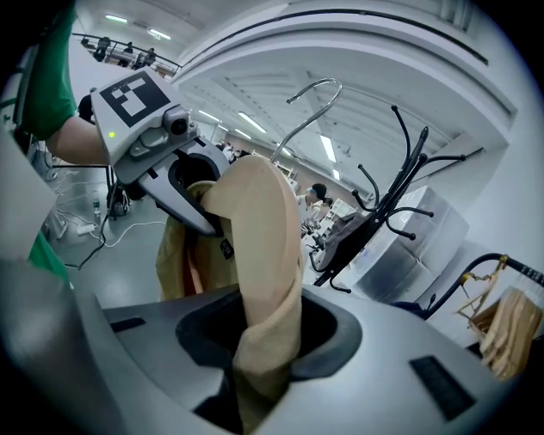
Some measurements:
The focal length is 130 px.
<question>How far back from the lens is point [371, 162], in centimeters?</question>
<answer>243.1 centimeters</answer>
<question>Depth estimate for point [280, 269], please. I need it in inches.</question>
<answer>2.7 inches</answer>
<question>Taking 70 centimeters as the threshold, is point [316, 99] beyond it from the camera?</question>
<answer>yep</answer>
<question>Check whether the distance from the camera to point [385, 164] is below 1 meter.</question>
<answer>nope</answer>
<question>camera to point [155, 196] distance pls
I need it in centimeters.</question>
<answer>9.5 centimeters</answer>
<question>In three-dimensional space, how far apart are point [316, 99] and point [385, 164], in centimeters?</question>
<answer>190.7 centimeters</answer>
